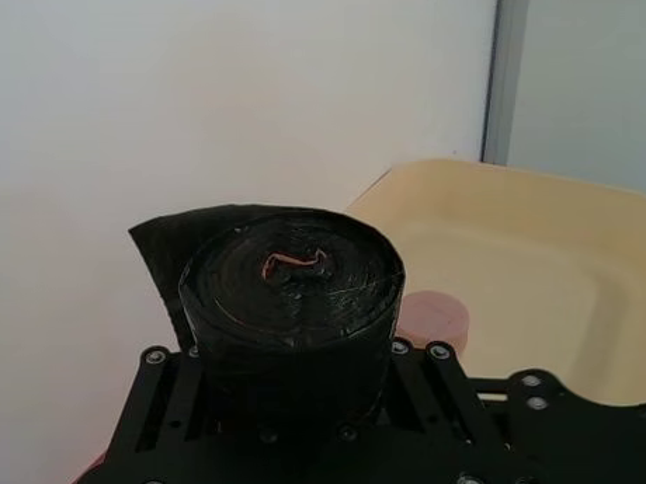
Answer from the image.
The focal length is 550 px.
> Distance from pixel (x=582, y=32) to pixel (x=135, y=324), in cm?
62.8 centimetres.
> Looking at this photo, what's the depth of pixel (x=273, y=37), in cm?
34.0 centimetres.
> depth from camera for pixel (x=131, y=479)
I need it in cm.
10.7 centimetres.
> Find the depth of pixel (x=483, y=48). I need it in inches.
27.9 inches.
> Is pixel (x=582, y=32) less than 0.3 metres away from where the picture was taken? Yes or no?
No.
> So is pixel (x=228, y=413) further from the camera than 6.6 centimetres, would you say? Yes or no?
Yes.
